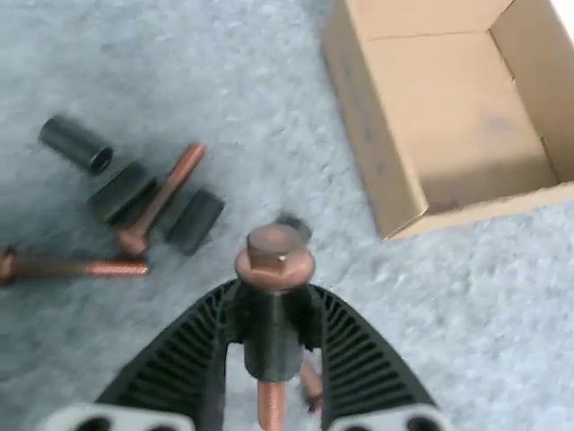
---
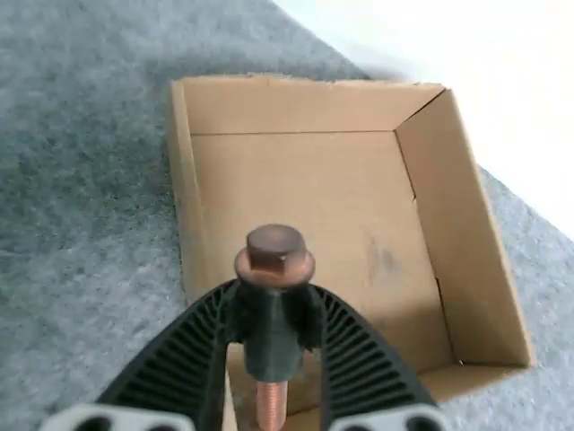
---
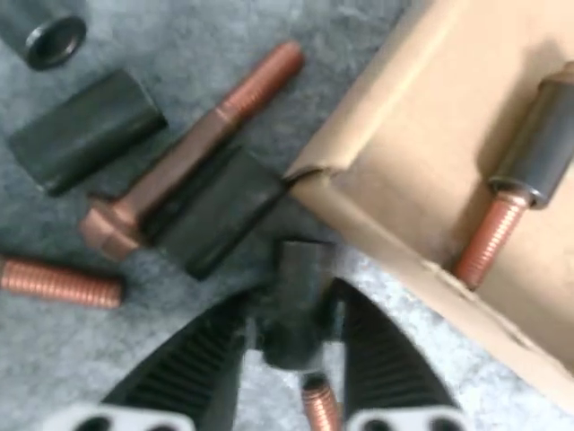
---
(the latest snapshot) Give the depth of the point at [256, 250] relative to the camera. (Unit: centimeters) 11.5 cm.
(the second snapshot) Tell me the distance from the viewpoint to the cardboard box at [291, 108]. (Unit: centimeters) 21.5 cm.
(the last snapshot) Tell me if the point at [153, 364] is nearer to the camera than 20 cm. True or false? True.
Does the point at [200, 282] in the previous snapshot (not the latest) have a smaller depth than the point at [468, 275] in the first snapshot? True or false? True.
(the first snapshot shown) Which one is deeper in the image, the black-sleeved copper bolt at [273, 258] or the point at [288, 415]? The point at [288, 415].
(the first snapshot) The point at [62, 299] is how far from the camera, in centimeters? 20.8 cm.
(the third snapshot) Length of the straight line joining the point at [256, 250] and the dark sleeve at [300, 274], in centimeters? 1.8 cm.
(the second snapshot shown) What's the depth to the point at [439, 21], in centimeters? 22.7 cm.
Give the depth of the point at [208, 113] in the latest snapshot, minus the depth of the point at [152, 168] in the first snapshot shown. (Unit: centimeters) -13.2 cm.
